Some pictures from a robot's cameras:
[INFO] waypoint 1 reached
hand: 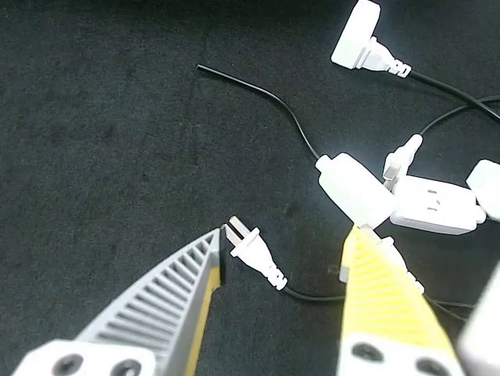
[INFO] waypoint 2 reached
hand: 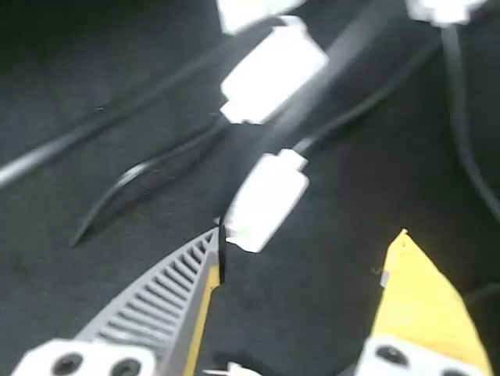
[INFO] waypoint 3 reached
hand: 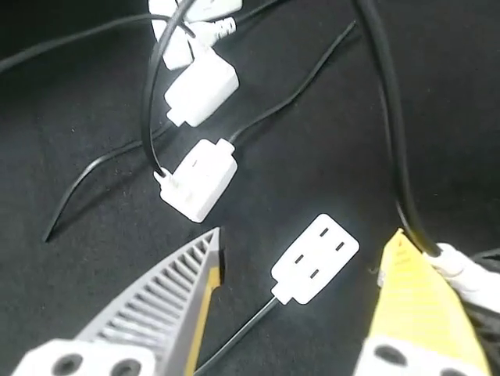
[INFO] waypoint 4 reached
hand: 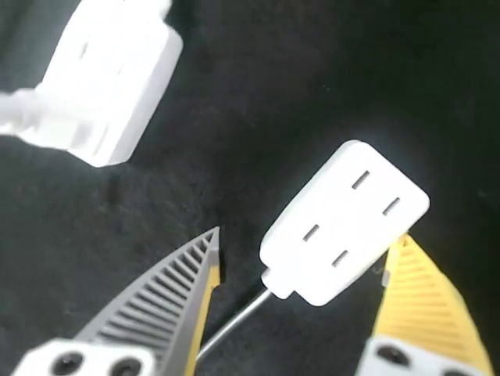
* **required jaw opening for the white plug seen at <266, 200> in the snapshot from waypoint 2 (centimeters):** 3.0
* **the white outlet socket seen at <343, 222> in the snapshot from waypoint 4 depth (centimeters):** 11.1
